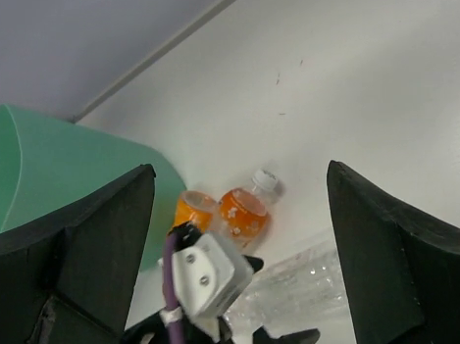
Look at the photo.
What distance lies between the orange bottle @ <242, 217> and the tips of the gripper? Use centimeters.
Estimated at 33.6 cm.

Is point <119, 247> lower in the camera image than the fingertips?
Yes.

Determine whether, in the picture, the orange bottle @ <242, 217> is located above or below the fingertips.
In the picture, the orange bottle @ <242, 217> is below the fingertips.

